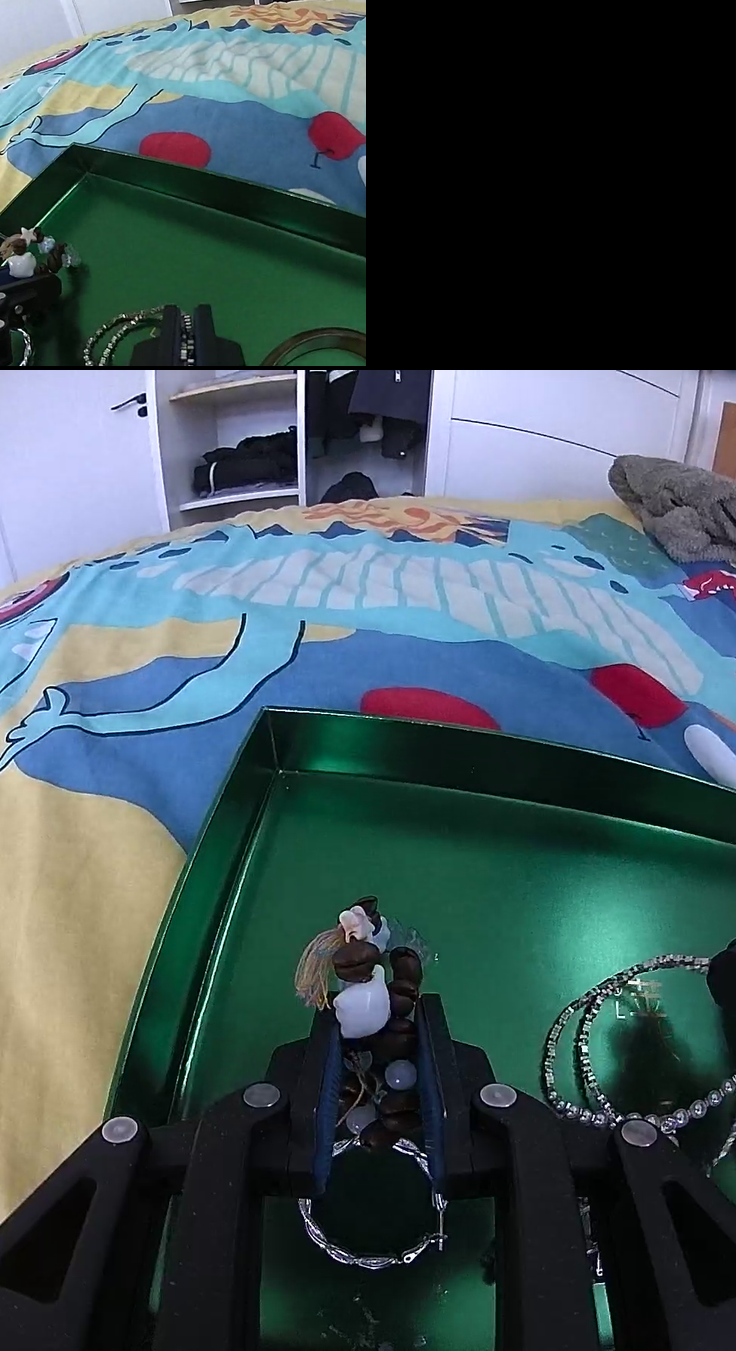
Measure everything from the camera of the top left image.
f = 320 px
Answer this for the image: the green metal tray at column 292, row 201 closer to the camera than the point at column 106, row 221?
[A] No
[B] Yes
[B] Yes
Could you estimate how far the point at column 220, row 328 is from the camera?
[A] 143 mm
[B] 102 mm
[A] 143 mm
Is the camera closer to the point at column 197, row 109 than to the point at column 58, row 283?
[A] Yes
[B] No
[B] No
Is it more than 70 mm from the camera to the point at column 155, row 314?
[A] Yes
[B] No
[A] Yes
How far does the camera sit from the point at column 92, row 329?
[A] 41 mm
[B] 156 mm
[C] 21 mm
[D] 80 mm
[B] 156 mm
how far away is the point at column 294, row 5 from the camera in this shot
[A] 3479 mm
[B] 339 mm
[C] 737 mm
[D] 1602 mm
[C] 737 mm
